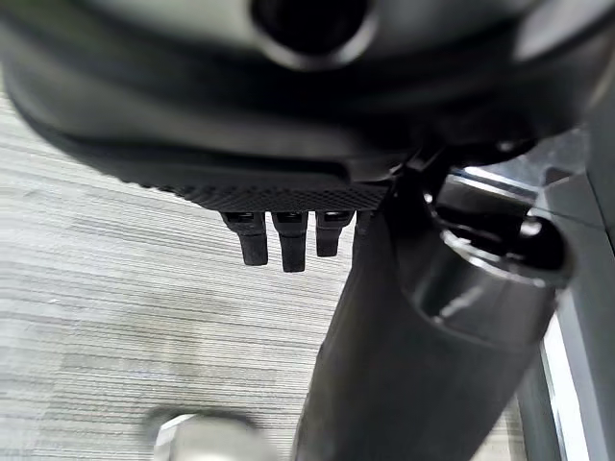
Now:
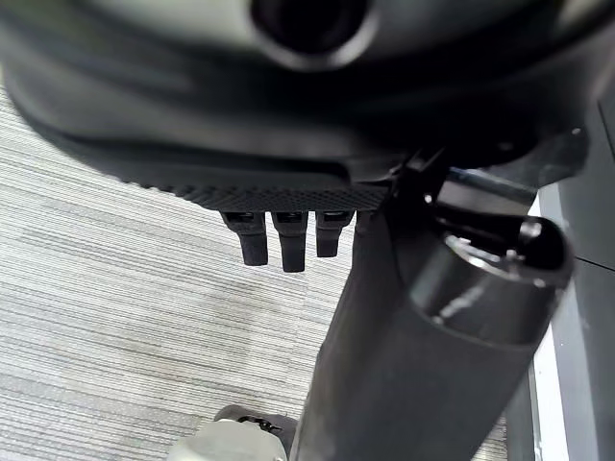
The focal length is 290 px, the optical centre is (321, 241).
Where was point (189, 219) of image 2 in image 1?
hidden
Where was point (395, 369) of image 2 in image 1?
on the gripper
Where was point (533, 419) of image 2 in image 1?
hidden
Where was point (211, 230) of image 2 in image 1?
hidden
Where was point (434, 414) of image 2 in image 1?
on the gripper
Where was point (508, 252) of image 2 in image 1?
on the gripper
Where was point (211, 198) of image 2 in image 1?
on the gripper
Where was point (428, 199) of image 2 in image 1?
on the gripper
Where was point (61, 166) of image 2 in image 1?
hidden
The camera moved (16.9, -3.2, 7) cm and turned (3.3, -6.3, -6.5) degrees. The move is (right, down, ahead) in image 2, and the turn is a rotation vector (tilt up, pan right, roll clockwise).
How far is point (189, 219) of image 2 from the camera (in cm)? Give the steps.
In image 1: hidden, so can't triangulate
Estimated depth ≈ 63.1 cm
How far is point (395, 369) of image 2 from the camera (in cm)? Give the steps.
In image 1: it moves with the camera, so can't triangulate
Estimated depth ≈ 6.7 cm
